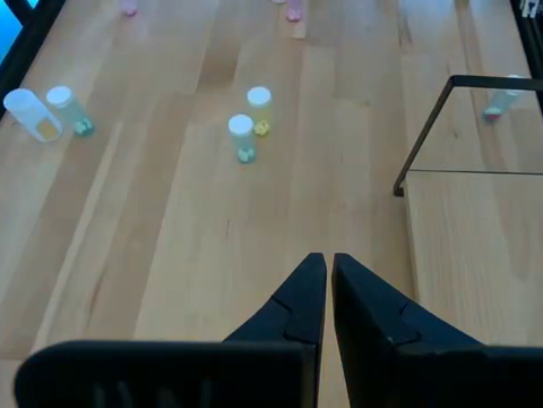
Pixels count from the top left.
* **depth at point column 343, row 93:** 49.8 cm
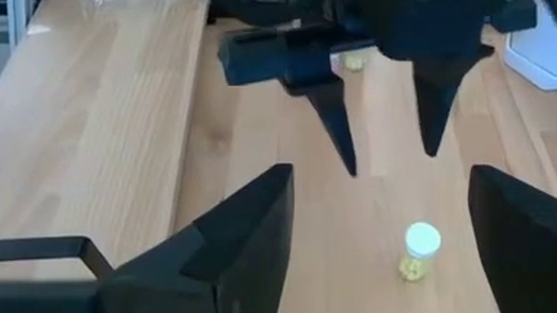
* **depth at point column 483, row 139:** 48.4 cm
